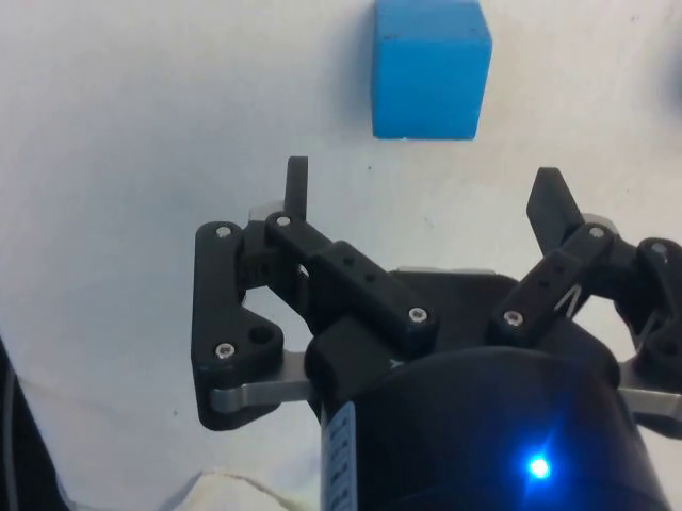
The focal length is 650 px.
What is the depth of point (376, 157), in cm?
38.1
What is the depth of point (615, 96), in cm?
35.5
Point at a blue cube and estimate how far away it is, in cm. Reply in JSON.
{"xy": [432, 43], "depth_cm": 28.5}
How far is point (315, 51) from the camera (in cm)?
33.9
